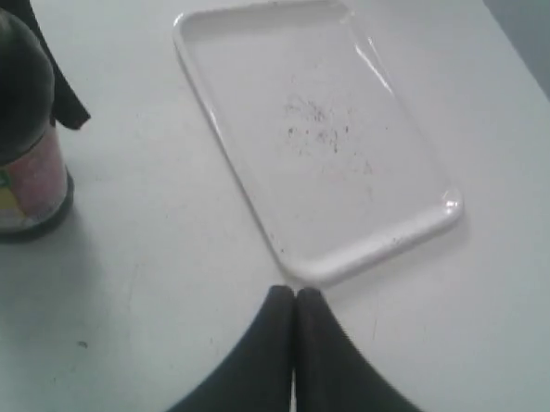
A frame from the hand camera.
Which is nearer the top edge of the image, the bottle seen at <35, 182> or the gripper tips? The bottle seen at <35, 182> is nearer the top of the image than the gripper tips.
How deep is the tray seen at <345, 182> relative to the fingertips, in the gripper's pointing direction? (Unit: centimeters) That'd be 26.9 centimeters.
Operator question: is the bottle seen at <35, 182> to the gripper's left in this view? Yes
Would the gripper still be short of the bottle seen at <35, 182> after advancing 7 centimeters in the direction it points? Yes
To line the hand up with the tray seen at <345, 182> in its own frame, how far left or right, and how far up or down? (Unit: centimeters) To center the tray seen at <345, 182> on the tool axis, the gripper moves 4.6 centimeters to the right and 4.7 centimeters down.
